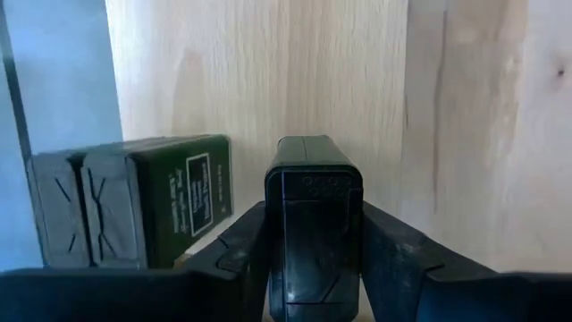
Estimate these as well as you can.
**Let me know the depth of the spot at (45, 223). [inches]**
5.4

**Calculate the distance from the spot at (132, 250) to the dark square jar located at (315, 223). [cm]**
8.6

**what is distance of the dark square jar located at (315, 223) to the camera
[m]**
0.088

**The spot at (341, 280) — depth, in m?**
0.092

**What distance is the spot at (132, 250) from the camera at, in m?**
0.125

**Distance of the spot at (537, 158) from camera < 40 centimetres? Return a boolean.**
True

